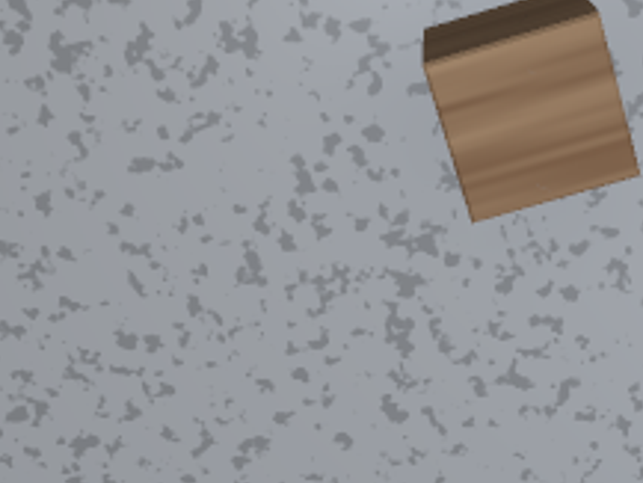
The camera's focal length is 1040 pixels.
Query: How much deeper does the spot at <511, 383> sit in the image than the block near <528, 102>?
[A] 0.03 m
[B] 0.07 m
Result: B
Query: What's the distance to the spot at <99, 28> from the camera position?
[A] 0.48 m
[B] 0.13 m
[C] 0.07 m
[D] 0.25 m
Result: D
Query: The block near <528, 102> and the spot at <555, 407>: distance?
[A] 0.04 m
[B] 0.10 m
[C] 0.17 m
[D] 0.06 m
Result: B
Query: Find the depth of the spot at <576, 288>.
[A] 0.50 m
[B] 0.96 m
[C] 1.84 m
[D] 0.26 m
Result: D
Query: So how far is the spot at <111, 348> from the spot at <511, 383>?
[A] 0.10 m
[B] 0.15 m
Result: A
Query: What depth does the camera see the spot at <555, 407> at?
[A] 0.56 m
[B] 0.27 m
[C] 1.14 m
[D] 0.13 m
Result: B
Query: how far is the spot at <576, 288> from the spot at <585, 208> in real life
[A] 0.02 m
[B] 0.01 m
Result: A
